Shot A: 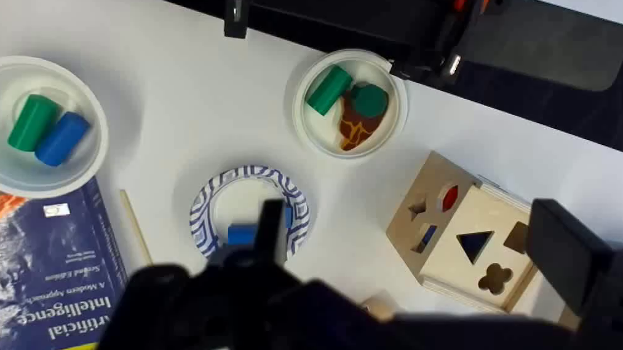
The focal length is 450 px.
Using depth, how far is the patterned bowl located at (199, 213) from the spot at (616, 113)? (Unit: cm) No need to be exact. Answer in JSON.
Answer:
{"estimate_cm": 163}
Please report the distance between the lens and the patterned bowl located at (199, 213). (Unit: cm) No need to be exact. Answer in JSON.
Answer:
{"estimate_cm": 58}
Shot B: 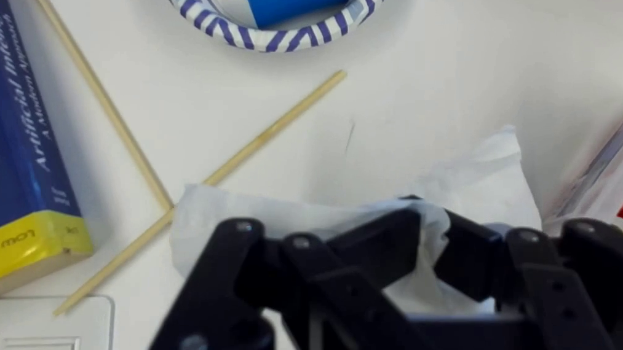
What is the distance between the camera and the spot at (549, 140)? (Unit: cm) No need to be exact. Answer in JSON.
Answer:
{"estimate_cm": 28}
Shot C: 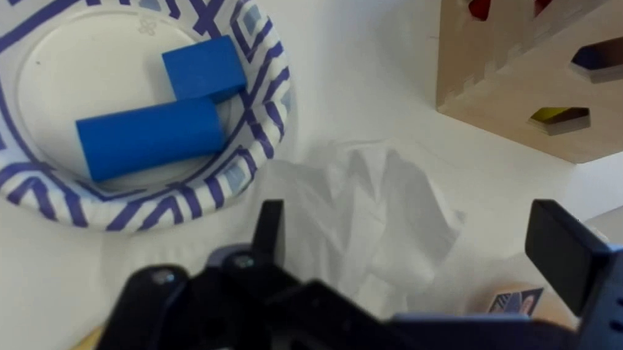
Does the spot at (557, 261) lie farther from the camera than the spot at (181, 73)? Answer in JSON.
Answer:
{"estimate": false}
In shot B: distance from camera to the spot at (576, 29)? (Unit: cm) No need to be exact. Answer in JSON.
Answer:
{"estimate_cm": 29}
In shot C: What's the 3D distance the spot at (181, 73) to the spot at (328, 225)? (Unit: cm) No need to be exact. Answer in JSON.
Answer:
{"estimate_cm": 11}
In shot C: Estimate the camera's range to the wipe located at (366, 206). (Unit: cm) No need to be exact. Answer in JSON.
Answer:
{"estimate_cm": 20}
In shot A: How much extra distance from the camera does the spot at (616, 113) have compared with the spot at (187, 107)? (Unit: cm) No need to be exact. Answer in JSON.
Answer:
{"estimate_cm": 104}
